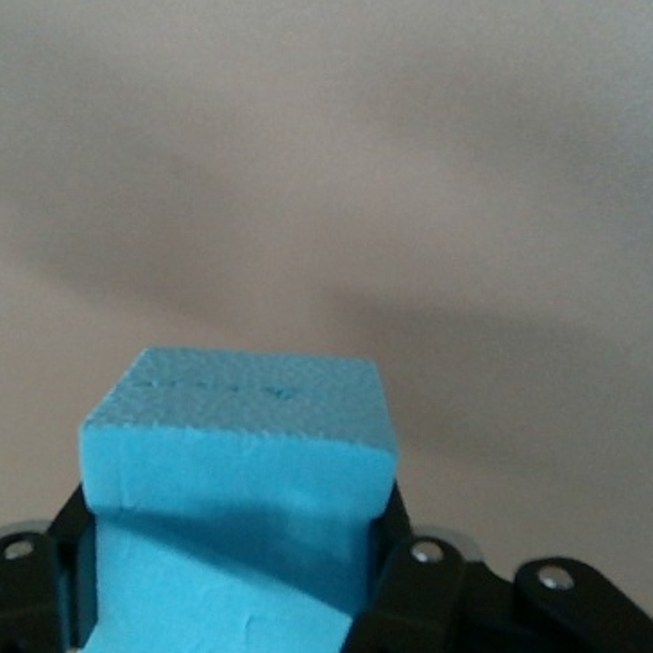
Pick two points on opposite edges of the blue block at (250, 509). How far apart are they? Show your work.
True span: about 5.2 cm
Opposite edges: (93, 509), (381, 509)
Span in pixels = 381 - 93 = 288 px
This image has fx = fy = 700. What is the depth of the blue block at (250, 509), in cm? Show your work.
Depth = focal length * true span / span in pixels = 700 * 5.2 / 288 = 12.6 cm
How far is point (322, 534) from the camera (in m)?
0.123
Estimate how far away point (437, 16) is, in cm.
23.6
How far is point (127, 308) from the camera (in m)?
0.299
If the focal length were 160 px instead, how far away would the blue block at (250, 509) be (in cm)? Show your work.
Depth = focal length * true span / span in pixels = 160 * 5.2 / 288 = 2.9 cm
